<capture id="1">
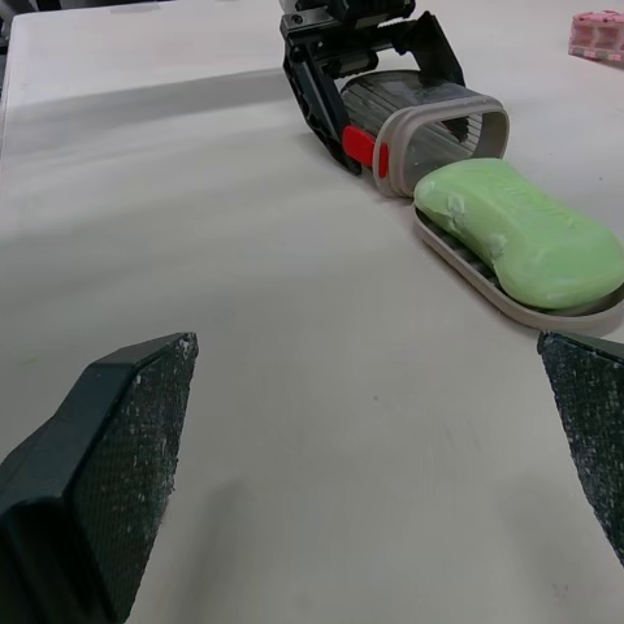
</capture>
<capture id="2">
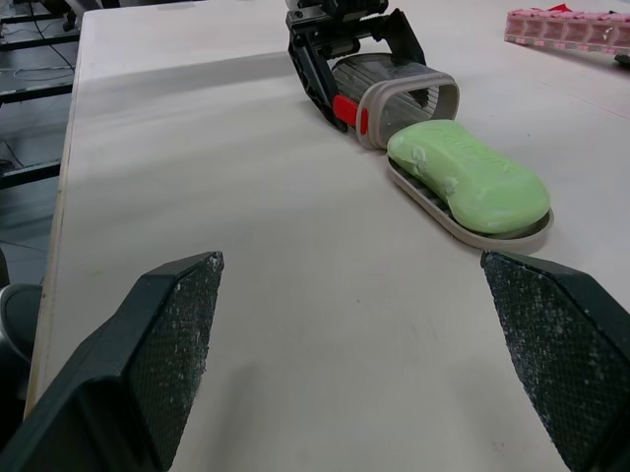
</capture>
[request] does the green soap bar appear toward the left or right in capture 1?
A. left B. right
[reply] B
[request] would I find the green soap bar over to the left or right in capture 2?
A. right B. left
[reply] A
